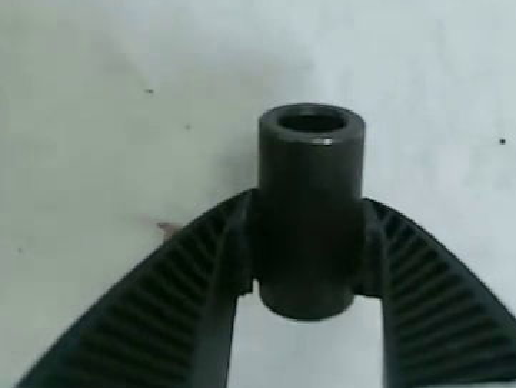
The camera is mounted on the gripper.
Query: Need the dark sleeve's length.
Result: approximately 4.0 centimeters
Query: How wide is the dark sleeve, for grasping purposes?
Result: approximately 2.2 centimeters
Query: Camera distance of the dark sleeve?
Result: approximately 11.0 centimeters
